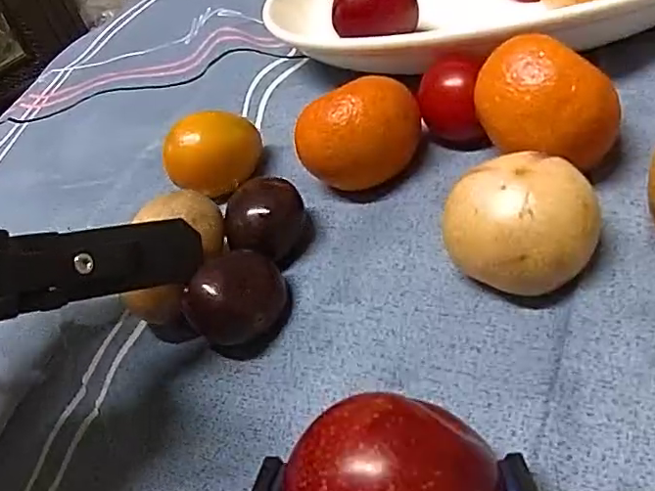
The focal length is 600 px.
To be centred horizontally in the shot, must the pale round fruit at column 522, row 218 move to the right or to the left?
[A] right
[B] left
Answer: B
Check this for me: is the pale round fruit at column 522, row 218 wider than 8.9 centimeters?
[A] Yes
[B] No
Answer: B
